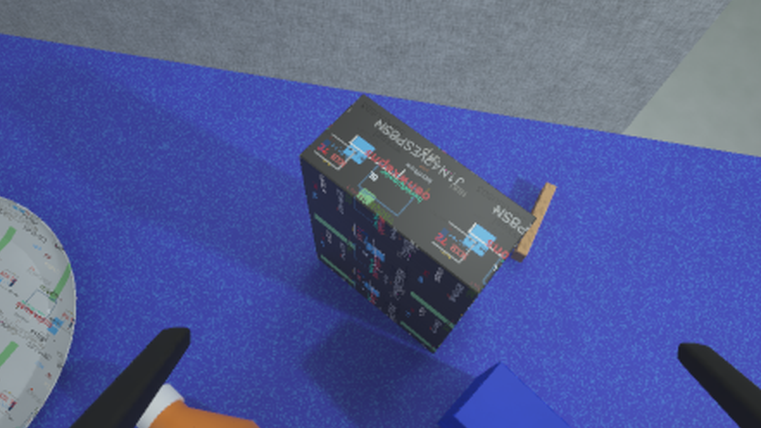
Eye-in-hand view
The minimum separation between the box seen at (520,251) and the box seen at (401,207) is 1.9 inches.
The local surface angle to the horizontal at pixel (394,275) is 90°.
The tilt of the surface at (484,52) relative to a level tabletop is 90°.
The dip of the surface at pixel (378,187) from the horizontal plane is 0°.
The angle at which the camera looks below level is 66°.
